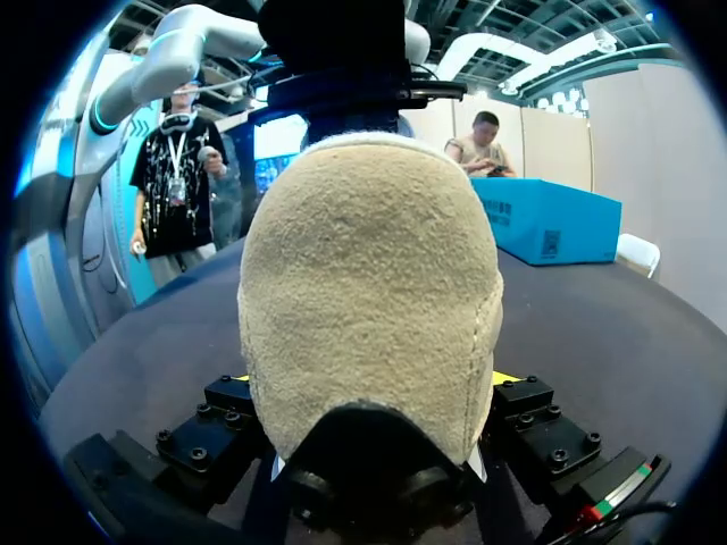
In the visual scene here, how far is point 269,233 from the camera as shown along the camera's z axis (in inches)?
2.19

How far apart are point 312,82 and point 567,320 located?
0.29m

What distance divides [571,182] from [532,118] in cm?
79.1

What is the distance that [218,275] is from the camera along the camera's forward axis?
1.119 feet

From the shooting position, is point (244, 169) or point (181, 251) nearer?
point (181, 251)

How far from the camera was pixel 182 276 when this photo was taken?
1.129 feet

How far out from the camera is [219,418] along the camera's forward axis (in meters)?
0.06

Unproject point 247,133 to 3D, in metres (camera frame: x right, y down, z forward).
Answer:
(-1.266, -1.394, 1.712)

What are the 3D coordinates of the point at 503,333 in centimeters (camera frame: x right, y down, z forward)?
(10.7, 4.6, 18.2)

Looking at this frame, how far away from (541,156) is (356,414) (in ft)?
9.04

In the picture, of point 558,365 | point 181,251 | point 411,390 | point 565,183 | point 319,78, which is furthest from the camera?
point 565,183

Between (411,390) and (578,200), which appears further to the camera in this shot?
(578,200)

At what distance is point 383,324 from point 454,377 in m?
0.02

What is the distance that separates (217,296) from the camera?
26.4cm

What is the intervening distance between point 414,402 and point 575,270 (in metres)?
0.42

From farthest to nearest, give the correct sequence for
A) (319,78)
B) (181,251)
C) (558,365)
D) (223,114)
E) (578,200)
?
(223,114), (181,251), (578,200), (558,365), (319,78)

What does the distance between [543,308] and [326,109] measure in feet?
0.87

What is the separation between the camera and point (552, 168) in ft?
5.76

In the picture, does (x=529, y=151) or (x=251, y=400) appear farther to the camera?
(x=529, y=151)

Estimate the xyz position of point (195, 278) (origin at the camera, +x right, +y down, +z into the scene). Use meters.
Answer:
(-0.323, -0.001, 0.330)

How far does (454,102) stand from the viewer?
5.695 ft

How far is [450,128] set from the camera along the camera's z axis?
184.1 centimetres

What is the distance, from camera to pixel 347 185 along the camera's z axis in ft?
0.17
